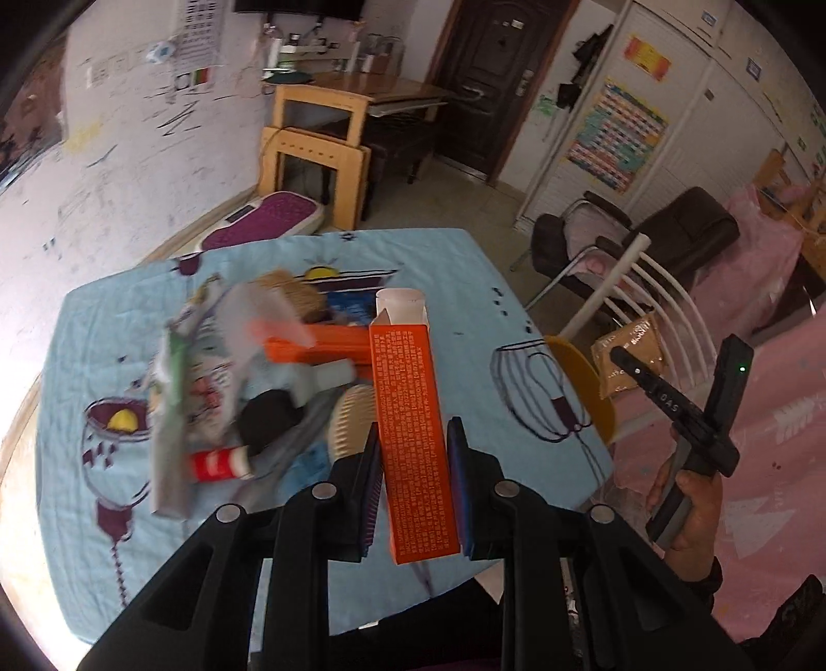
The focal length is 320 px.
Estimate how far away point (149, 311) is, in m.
0.239
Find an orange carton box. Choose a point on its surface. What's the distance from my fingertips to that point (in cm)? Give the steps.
Where the fingertips would meet: pixel (414, 434), depth ≈ 13.1 cm
Orange carton box: pixel (414, 455), depth ≈ 10.6 cm
Forward = object depth - fingertip depth = 10.6 - 13.1 = -2.5 cm
Right of the fingertips ≈ 0.0 cm
Down from the fingertips ≈ 0.1 cm
Total distance = √(forward² + right² + down²) = √((-2.5)² + 0.0² + 0.1²) = 2.5 cm
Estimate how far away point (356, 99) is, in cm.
102.4
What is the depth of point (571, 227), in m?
1.247
